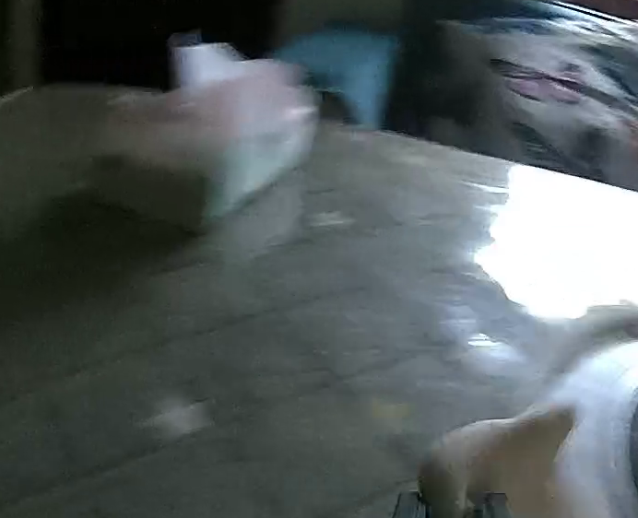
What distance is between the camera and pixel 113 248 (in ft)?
1.158

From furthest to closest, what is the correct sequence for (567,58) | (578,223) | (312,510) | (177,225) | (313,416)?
(567,58), (578,223), (177,225), (313,416), (312,510)

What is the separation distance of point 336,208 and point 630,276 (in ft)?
0.612

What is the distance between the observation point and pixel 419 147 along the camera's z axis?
21.42 inches

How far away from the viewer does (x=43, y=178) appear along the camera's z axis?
0.423 metres

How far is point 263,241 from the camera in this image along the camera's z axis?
14.72 inches

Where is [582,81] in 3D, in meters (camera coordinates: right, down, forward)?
(0.588, -0.424, 1.472)

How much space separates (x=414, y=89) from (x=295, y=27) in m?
0.500

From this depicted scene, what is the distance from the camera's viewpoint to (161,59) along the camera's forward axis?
7.261 feet

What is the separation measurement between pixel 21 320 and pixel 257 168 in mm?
169

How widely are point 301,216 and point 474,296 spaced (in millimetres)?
115

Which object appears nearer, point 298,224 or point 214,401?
point 214,401

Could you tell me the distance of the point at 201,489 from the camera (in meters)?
0.219

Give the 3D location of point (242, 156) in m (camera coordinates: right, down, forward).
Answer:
(-0.044, -0.057, 0.379)

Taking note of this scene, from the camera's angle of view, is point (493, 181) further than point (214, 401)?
Yes

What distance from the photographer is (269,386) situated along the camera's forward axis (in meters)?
0.270

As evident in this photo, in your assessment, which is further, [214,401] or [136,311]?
[136,311]

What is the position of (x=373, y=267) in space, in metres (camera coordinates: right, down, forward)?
(0.029, 0.005, 0.363)

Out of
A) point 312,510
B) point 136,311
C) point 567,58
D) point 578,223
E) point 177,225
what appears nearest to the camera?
point 312,510

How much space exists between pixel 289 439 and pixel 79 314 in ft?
0.390

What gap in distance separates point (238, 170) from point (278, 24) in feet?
5.794

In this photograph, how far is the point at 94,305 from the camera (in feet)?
1.008

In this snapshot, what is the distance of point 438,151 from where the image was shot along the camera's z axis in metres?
0.544
